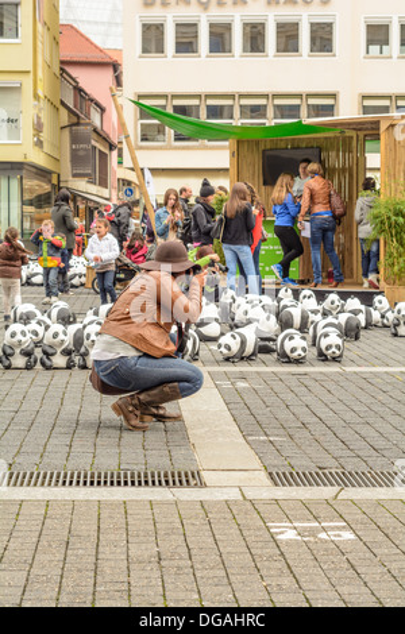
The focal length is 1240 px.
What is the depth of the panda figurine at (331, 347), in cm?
1272.7
